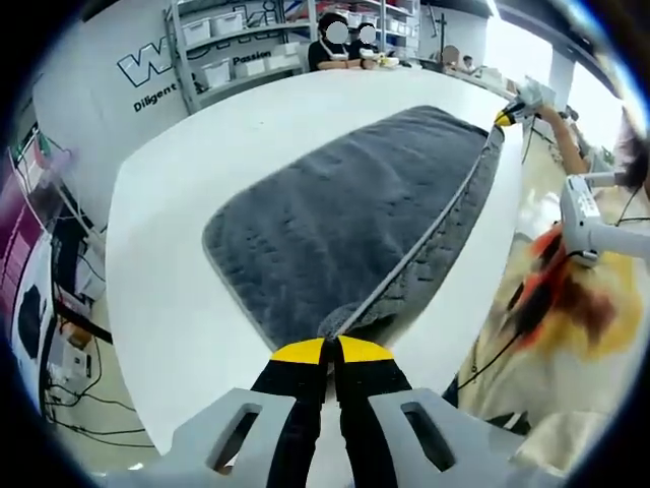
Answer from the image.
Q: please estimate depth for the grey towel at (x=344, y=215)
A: Its depth is about 26 cm.
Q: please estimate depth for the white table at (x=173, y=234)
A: Its depth is about 27 cm.
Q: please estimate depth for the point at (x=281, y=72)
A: Its depth is about 211 cm.
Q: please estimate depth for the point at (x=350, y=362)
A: Its depth is about 8 cm.
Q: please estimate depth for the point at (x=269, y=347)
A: Its depth is about 18 cm.
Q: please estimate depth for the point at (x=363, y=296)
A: Its depth is about 20 cm.
